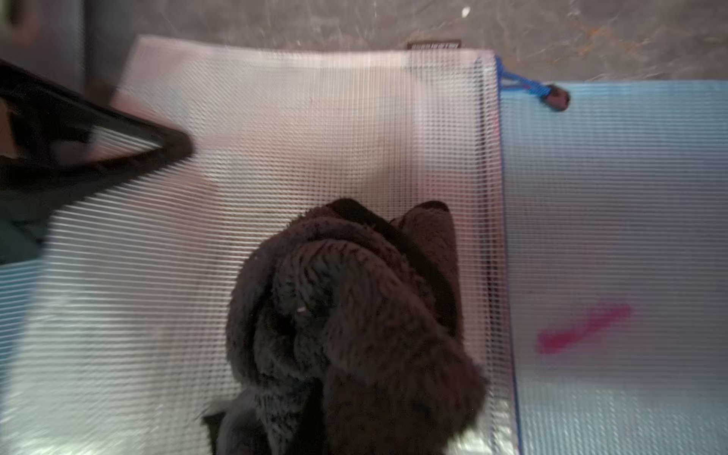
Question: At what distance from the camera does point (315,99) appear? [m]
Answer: 0.171m from the camera.

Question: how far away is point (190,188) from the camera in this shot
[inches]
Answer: 6.1in, roughly.

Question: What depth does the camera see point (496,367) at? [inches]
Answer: Estimated at 5.6in.

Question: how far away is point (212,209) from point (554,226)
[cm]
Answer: Around 20.8cm, point to point.

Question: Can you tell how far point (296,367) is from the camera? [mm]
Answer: Point (296,367) sits about 77mm away.

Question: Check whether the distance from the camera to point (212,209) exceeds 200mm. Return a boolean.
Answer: False

